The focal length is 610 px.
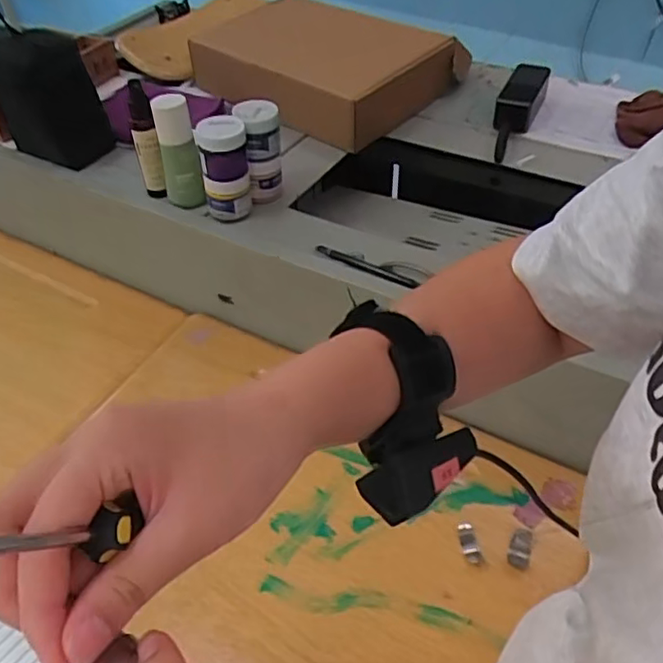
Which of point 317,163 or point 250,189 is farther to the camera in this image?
point 317,163

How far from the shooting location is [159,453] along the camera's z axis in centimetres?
21.5

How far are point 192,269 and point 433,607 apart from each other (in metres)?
0.50

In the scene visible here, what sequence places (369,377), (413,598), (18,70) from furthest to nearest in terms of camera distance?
(18,70) > (413,598) > (369,377)

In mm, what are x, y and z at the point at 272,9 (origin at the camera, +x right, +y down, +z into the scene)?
(-100, -539, 1022)

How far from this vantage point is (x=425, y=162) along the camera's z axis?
3.185ft

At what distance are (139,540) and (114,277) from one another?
0.75 metres

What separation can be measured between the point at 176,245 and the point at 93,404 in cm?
22.6

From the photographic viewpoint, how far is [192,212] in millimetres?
767

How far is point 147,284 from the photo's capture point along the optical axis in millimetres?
869

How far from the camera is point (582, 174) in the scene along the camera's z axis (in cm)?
83.9

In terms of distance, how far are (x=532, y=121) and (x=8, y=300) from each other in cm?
81.0

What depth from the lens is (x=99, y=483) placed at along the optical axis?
8.17 inches

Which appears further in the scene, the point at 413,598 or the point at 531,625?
the point at 413,598

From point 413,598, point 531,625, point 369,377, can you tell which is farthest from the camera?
point 413,598

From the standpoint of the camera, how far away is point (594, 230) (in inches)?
12.16

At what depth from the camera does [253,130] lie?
724 millimetres

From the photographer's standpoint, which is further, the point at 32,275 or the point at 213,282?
the point at 32,275

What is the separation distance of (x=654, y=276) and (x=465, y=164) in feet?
2.23

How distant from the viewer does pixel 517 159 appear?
847mm

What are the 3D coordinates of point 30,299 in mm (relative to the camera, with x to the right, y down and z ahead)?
(-441, -47, 895)

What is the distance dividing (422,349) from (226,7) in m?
0.95

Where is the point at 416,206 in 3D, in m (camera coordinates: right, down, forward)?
(0.127, -0.187, 0.913)
